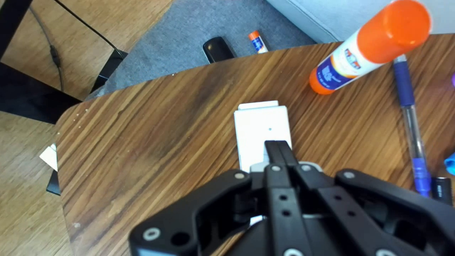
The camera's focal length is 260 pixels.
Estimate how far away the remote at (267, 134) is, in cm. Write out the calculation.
True size: about 4.4 cm
Edges: (236, 139), (290, 132)
Size in the image = sqrt((290 - 236)^2 + (139 - 132)^2) = 54 px
Depth = focal length * true size / size in the image = 260 * 4.4 / 54 = 21.2 cm
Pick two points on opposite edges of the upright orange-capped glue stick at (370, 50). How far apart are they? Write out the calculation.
True size: about 2.6 cm
Edges: (357, 30), (380, 66)
Size in the image = sqrt((380 - 357)^2 + (66 - 30)^2) = 43 px
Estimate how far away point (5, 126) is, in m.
1.134
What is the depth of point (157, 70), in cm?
71.9
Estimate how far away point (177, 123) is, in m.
0.223
